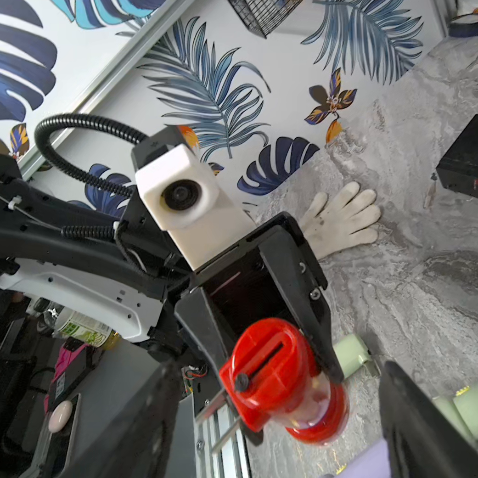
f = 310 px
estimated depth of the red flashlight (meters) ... 0.119
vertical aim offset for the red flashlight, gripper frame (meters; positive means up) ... -0.024
